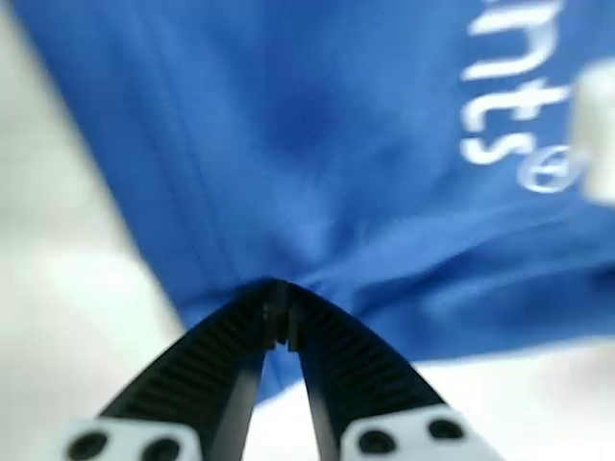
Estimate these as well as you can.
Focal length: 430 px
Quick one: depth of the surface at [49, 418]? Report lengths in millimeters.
approx. 170 mm

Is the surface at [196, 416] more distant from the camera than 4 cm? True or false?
true

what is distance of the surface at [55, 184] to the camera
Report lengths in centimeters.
approx. 12.0 cm

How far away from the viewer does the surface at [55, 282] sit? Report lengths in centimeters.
approx. 13.8 cm

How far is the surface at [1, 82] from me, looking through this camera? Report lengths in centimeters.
approx. 10.3 cm

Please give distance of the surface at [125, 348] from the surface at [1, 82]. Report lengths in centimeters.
approx. 9.5 cm

